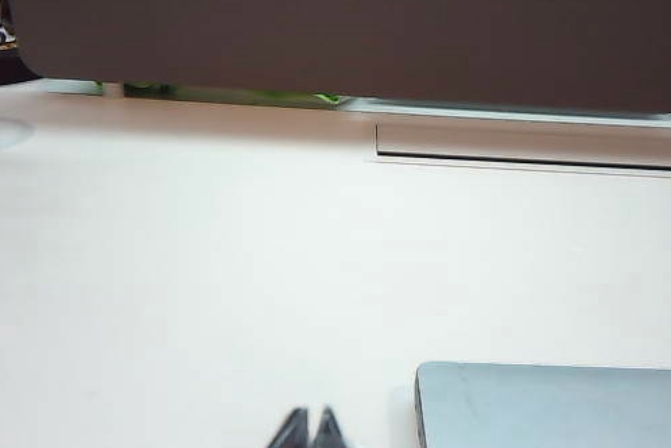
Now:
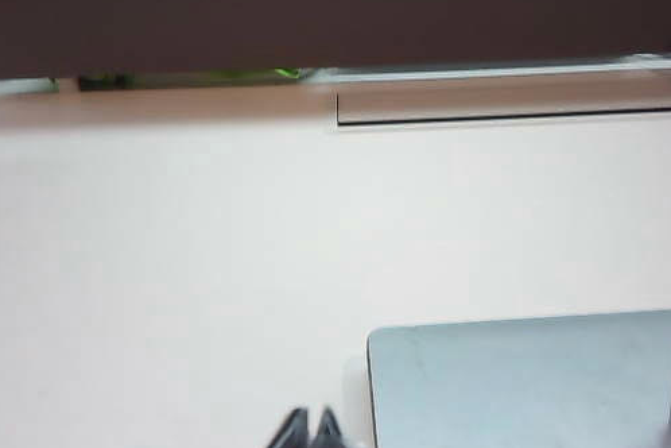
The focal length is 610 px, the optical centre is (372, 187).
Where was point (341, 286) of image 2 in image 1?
[383, 315]
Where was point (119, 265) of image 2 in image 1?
[164, 272]
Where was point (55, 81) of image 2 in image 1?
[101, 84]
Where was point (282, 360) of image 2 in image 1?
[327, 384]
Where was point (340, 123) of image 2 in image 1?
[379, 152]
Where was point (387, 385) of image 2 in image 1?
[438, 419]
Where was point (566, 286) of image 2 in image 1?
[607, 337]
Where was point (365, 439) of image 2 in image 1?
out of view
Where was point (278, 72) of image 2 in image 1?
[319, 96]
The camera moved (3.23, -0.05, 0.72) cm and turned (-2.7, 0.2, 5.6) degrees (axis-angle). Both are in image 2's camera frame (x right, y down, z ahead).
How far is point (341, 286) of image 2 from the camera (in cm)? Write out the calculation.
Match in image 1: (383, 315)
Lens distortion: small
Corrected for the turn = (383, 315) rotated by (2.7, -0.2, -5.6) degrees = (392, 284)
Parallax in x = 392 - 341 = 51 px
Pixels from centre = 392 - 372 = 20 px
Depth = (focal length · move right - pixels from centre · move ahead) / parallax = (610 · 3.23 - 20 · 0.72) / 51 = (1970.3 - 14.4) / 51 = 1955.9 / 51 = 38.4 cm
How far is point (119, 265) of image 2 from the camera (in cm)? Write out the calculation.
Match in image 1: (164, 272)
Lens distortion: small
Corrected for the turn = (164, 272) rotated by (2.7, -0.2, -5.6) degrees = (171, 263)
Parallax in x = 171 - 119 = 52 px
Pixels from centre = 171 - 372 = -201 px
Depth = (focal length · move right - pixels from centre · move ahead) / parallax = (610 · 3.23 - (-201) · 0.72) / 52 = (1970.3 - (-144.72)) / 52 = 2115.02 / 52 = 40.7 cm
